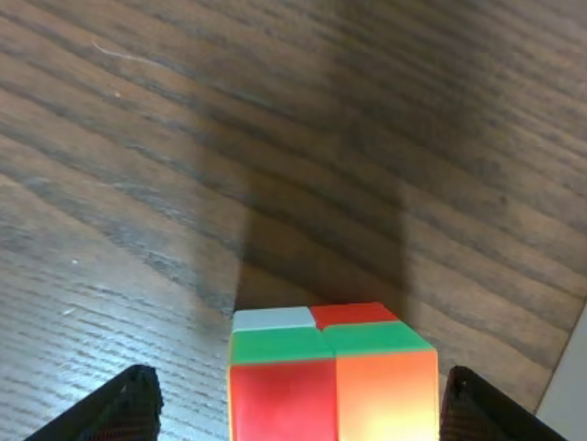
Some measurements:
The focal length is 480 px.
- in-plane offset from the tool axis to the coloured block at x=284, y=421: 0.0 inches left; 0.6 inches down.
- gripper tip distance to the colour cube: 0.7 inches.
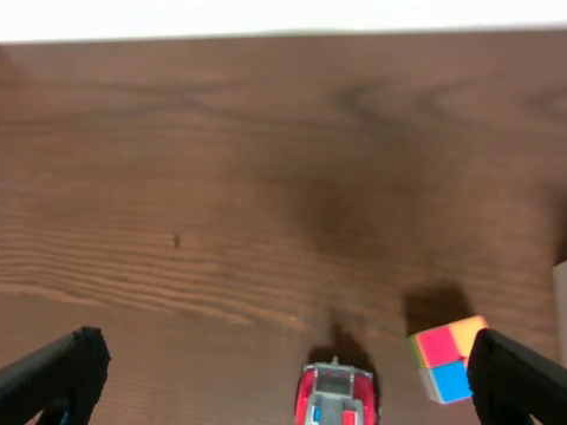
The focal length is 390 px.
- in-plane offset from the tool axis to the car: 1.4 inches right; 5.8 inches down.
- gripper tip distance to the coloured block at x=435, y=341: 8.8 inches.
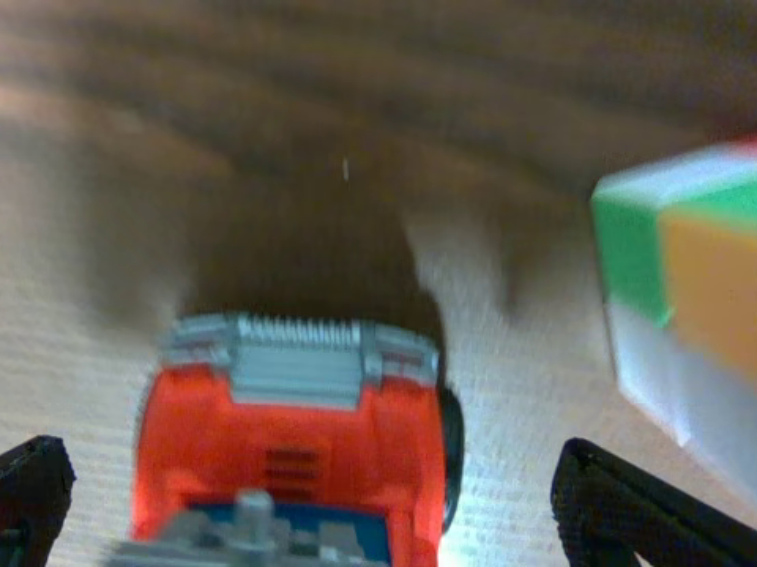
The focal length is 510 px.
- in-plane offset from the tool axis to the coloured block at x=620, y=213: 2.5 inches right; 1.6 inches up.
